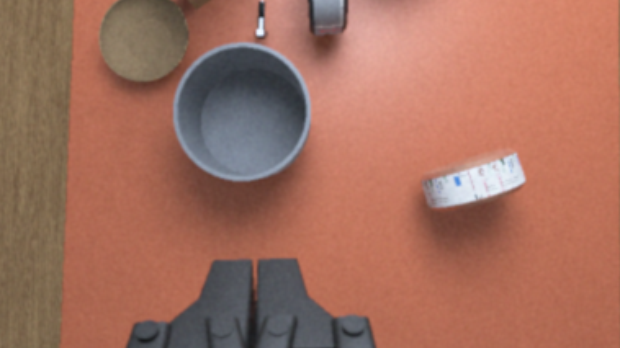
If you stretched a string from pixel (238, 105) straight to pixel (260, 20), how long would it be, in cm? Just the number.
8.9
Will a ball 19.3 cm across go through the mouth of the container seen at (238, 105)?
No
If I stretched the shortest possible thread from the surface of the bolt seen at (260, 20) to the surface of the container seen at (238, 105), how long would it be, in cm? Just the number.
2.7
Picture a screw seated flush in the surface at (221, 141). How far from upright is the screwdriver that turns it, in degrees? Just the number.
0
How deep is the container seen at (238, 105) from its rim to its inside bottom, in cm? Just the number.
8.0
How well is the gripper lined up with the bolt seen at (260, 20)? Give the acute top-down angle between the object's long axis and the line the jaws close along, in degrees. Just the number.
87
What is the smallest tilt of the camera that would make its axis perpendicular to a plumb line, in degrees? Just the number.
89
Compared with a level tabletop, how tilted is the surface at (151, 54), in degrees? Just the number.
2
